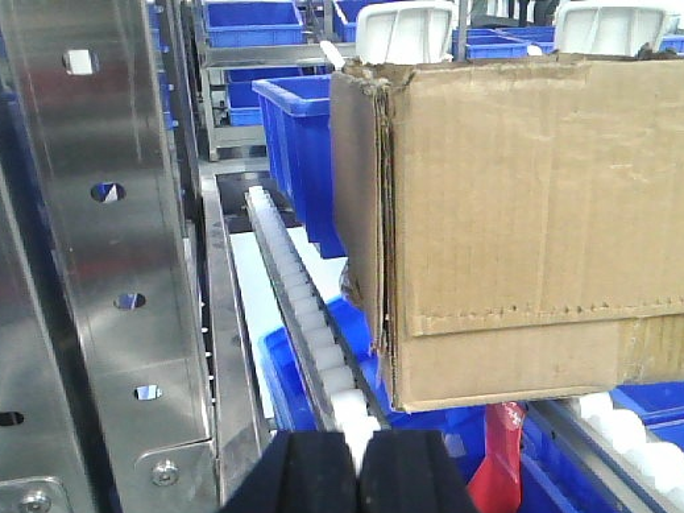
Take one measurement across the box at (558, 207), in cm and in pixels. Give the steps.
Actual size ≈ 19.3 cm
Edges: (555, 57), (563, 394)
Apparent size = √((563 - 555)² + (394 - 57)²) = 337 px
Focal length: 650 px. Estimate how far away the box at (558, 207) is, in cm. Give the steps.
Depth = focal length × actual size / apparent size = 650 × 19.3 / 337 = 37.2 cm
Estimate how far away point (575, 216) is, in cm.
35.2
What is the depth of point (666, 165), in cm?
34.7
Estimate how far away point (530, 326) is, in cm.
37.5
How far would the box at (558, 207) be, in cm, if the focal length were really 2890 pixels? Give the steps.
Depth = focal length × actual size / apparent size = 2890 × 19.3 / 337 = 165.5 cm
